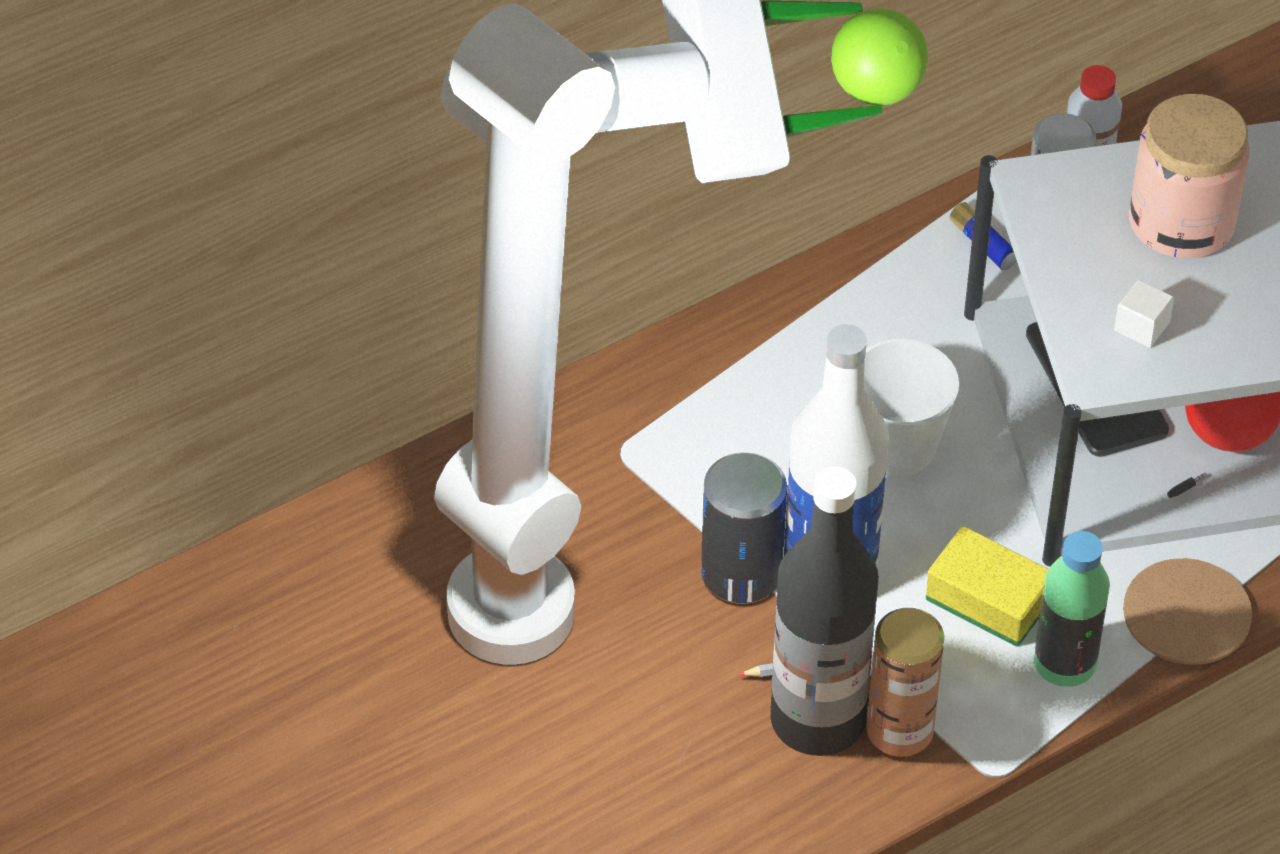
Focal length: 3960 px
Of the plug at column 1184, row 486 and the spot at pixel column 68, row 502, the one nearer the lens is the plug at column 1184, row 486.
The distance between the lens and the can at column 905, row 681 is 3.02 meters.
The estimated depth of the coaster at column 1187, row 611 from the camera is 3.19 meters.
